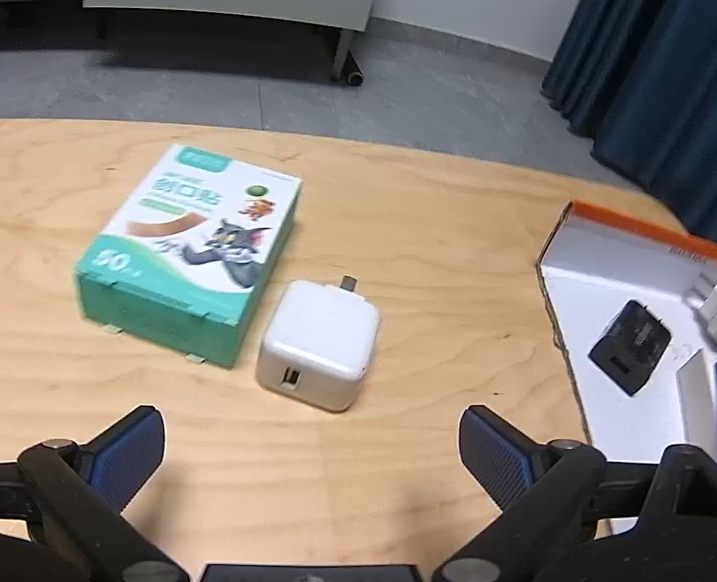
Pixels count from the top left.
From the viewpoint, pixel (136, 374) is farther than pixel (516, 578) by approximately 0.14 m.
From the viewpoint, pixel (291, 106) is farther than pixel (148, 163) by approximately 0.86 m.
From the viewpoint, pixel (431, 49) is farther than pixel (117, 265) by approximately 1.43 m.
